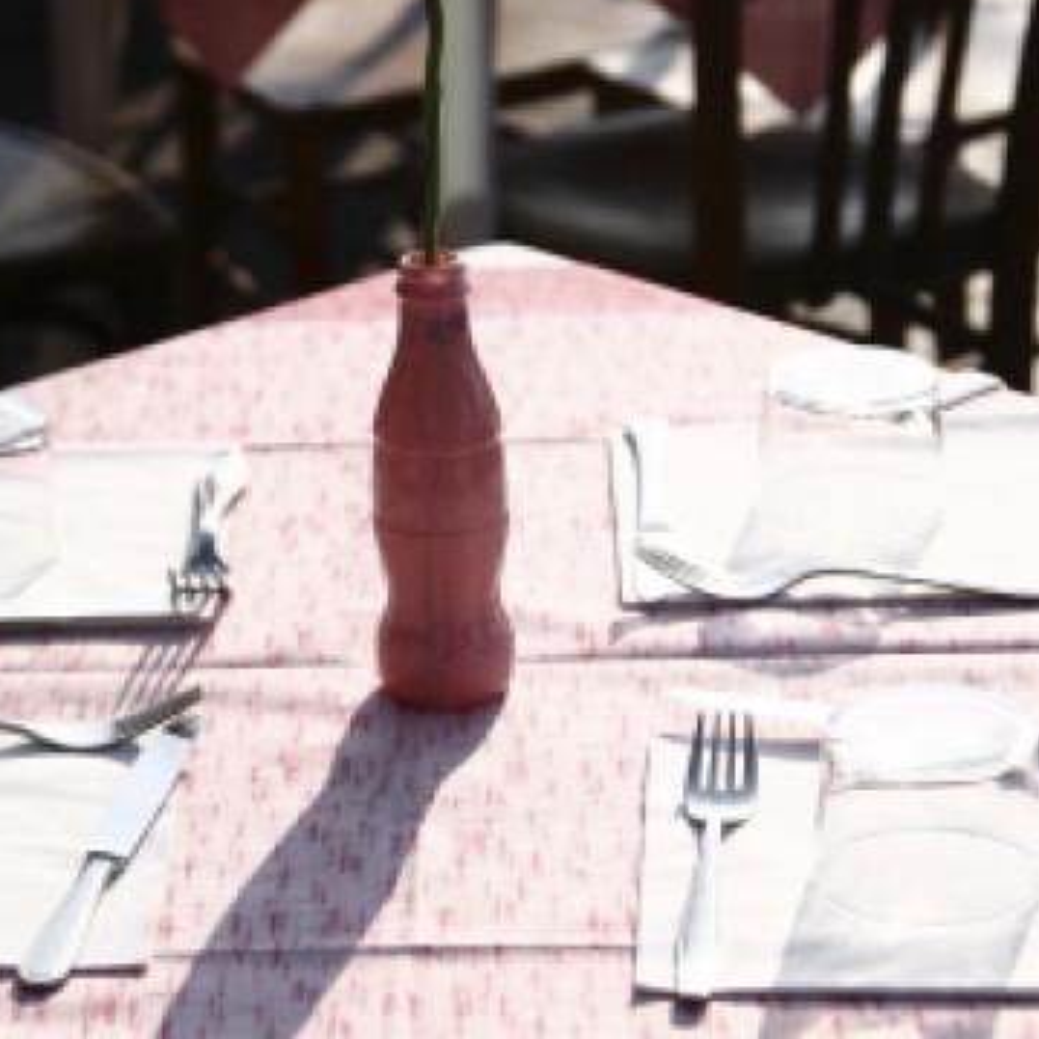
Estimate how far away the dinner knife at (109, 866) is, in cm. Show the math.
Edge pixels: (188, 712), (31, 992)
Real span parallel to the image plane ≈ 12.4 cm
Apparent span = sqrt((188 - 31)^2 + (992 - 712)^2) = 321 px
Focal length ≈ 5080 px
Distance from the camera = focal length * real span / apparent span = 5080 * 12.4 / 321 = 196.2 cm
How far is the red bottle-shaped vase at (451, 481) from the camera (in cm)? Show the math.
Edge pixels: (442, 254), (451, 711)
Real span parallel to the image plane ≈ 18.6 cm
Apparent span = sqrt((451 - 442)^2 + (711 - 254)^2) = 457 px
Distance from the camera = focal length * real span / apparent span = 5080 * 18.6 / 457 = 206.8 cm
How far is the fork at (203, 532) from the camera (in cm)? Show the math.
Edge pixels: (222, 454), (198, 596)
Real span parallel to the image plane ≈ 6.4 cm
Apparent span = sqrt((222 - 198)^2 + (596 - 454)^2) = 144 px
Distance from the camera = focal length * real span / apparent span = 5080 * 6.4 / 144 = 225.8 cm
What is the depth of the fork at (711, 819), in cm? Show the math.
Edge pixels: (729, 707), (692, 1004)
Real span parallel to the image plane ≈ 11.6 cm
Apparent span = sqrt((729 - 692)^2 + (1004 - 707)^2) = 299 px
Distance from the camera = focal length * real span / apparent span = 5080 * 11.6 / 299 = 197.1 cm
